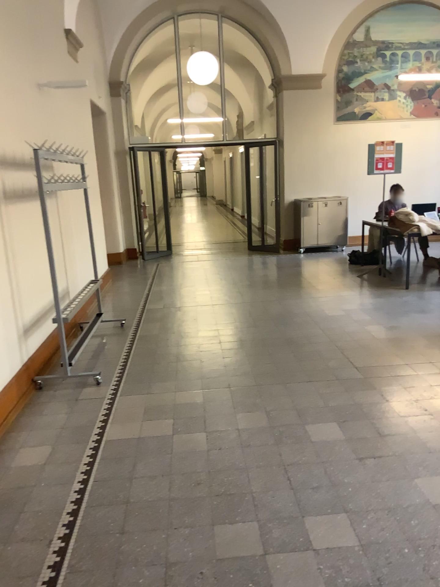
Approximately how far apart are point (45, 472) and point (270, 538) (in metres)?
1.26

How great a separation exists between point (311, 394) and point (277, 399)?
0.81ft

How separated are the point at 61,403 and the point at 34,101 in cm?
268

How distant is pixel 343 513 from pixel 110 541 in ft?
3.39

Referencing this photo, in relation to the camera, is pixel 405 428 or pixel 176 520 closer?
pixel 176 520

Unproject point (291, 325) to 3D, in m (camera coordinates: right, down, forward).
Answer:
(0.71, 0.38, 4.81)

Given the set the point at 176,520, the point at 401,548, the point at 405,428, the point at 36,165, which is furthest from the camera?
the point at 36,165

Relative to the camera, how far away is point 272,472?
8.20ft

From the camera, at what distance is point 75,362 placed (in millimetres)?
4098

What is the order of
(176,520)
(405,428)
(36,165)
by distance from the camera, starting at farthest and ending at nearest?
(36,165) > (405,428) > (176,520)

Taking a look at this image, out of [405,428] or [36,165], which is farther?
[36,165]

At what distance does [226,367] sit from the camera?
12.9ft

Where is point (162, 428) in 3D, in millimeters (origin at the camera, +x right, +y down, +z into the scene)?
(-349, 876, 3000)

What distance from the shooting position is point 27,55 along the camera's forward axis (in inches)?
161

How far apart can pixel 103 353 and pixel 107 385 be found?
700mm

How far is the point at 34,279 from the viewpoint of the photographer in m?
3.74

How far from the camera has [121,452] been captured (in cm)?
276

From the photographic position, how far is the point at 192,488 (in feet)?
7.89

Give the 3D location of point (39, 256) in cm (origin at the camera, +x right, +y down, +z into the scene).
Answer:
(-142, -24, 381)

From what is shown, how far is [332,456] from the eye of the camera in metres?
2.61

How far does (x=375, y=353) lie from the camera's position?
402 cm

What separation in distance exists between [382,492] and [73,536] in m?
1.42
